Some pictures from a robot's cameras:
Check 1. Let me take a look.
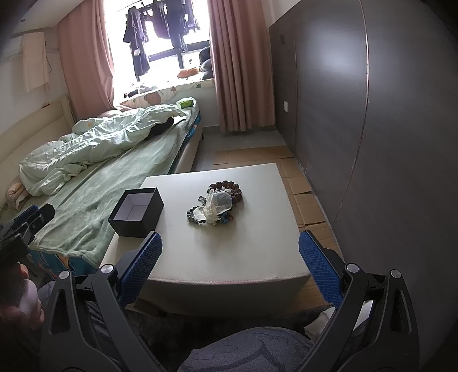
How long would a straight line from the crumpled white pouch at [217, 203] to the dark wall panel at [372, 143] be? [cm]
About 54.6 cm
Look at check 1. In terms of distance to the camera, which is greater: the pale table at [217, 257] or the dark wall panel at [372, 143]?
The dark wall panel
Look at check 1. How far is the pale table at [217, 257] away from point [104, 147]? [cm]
About 87.8 cm
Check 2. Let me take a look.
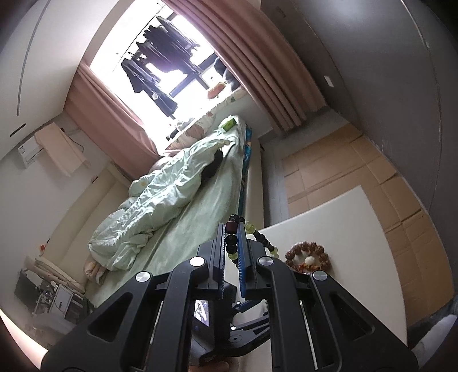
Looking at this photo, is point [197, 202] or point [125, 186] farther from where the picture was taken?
Point [125, 186]
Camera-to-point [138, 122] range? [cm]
About 183.2 cm
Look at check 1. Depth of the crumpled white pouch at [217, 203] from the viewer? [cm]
About 38.6 cm
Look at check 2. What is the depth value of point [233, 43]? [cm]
About 115.7 cm
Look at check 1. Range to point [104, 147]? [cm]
About 77.4 cm
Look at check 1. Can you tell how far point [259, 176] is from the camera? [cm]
About 50.2 cm
